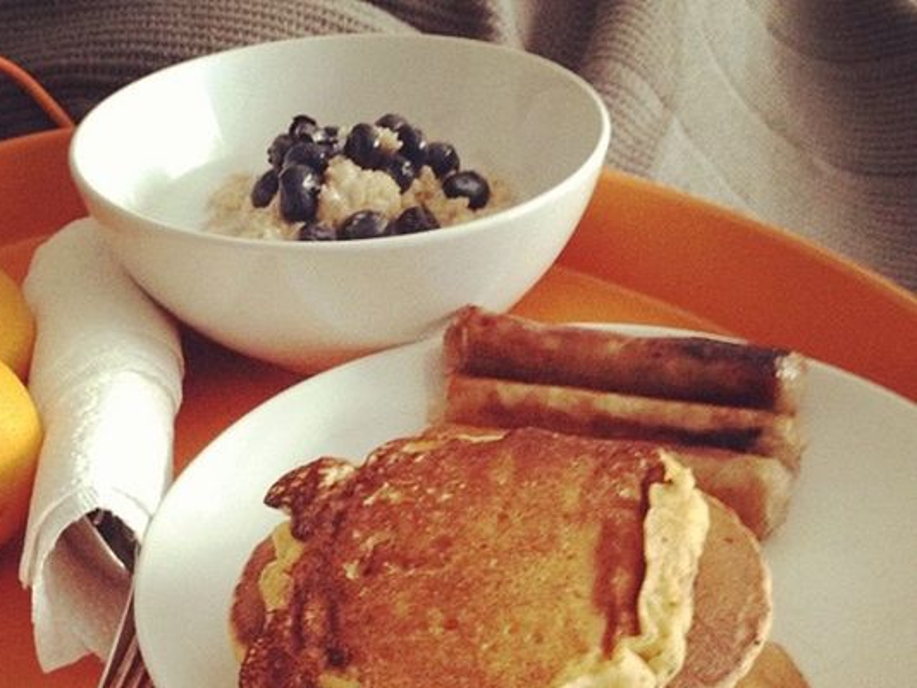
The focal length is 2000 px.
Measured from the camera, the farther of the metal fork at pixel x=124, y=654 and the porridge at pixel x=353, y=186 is the porridge.
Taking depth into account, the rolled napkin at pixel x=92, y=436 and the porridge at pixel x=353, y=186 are 11.7 centimetres apart.
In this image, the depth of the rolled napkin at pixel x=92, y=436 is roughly 53.5 centimetres.
